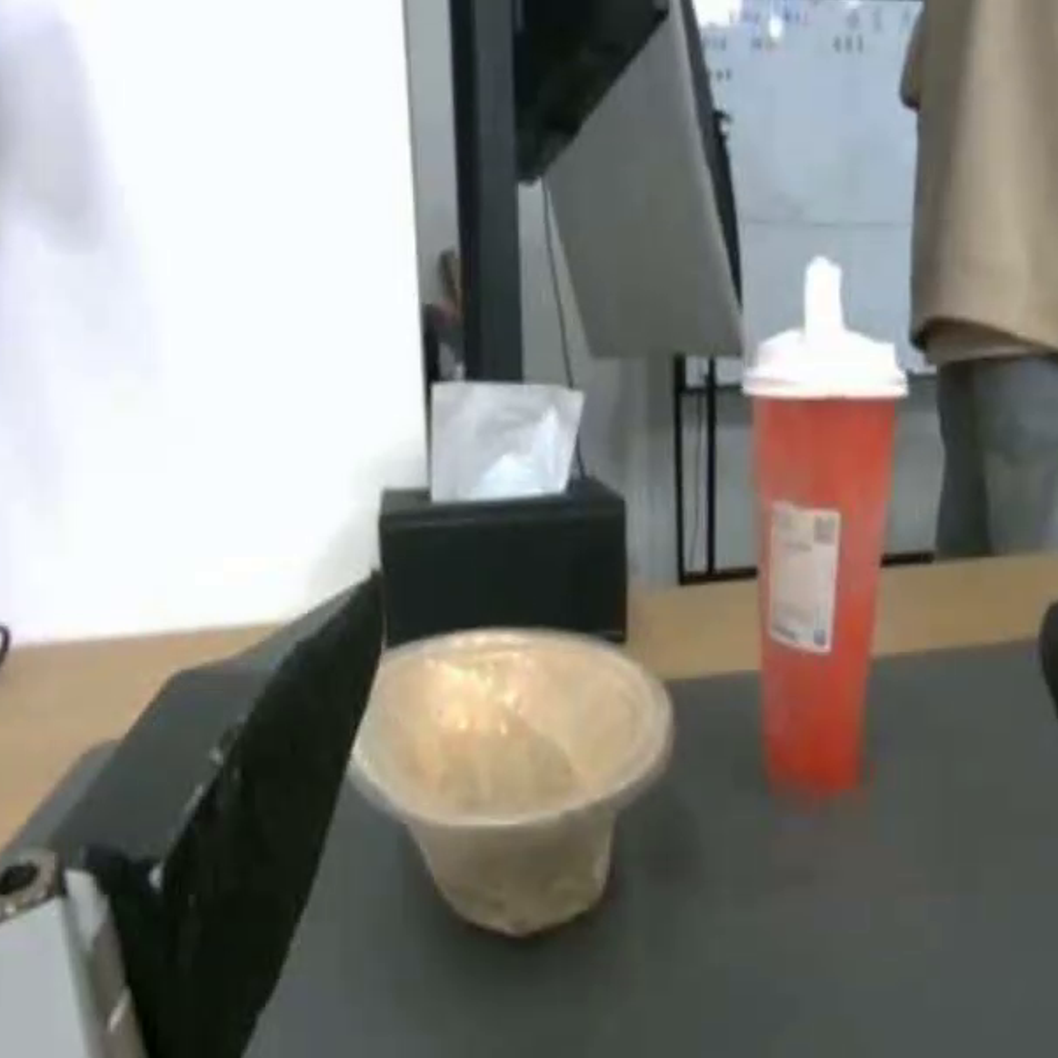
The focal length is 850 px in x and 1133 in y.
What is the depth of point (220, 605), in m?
0.79
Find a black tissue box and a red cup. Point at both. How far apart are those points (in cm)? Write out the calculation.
Black tissue box: at (496, 563), depth: about 68.4 cm
Red cup: at (823, 384), depth: about 42.2 cm
Difference in the image plane: about 21.3 cm
Depth difference = 68.4 - 42.2 = 26.2 cm
Straight-line distance = sqrt(difference in the image plane^2 + depth difference^2) = sqrt(21.3^2 + 26.2^2) = 33.8 cm
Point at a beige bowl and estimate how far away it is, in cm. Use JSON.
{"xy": [507, 744], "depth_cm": 47.0}
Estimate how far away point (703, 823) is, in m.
0.46
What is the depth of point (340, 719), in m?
0.11
